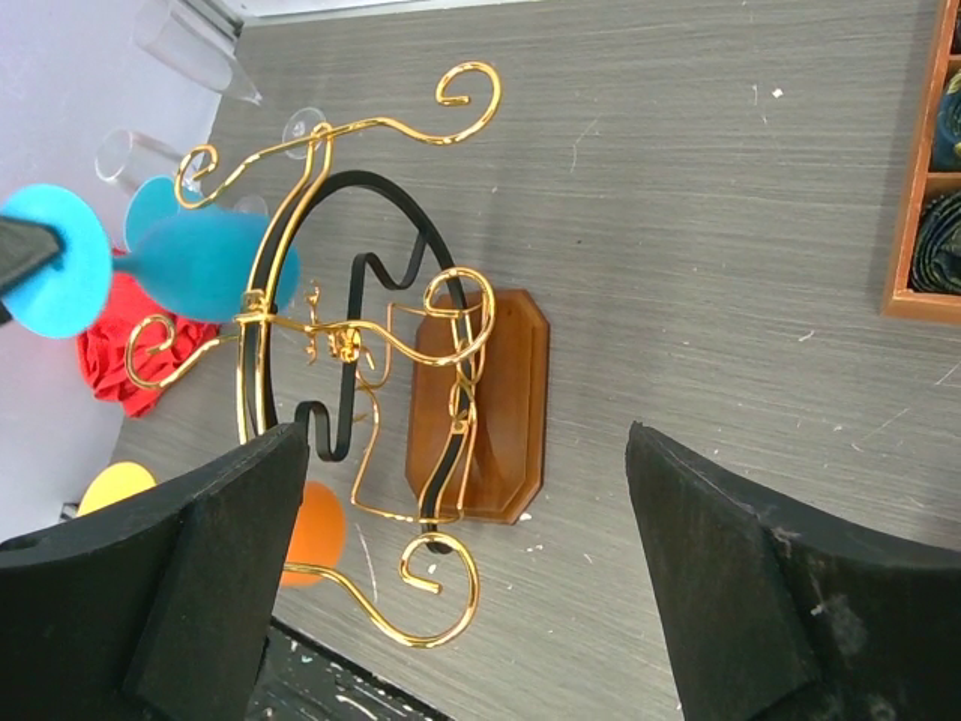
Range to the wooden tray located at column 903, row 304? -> 39.5cm
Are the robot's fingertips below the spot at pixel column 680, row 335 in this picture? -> yes
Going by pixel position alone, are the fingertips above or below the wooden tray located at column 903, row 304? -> below
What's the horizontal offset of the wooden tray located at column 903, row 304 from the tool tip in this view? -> right by 29.3cm
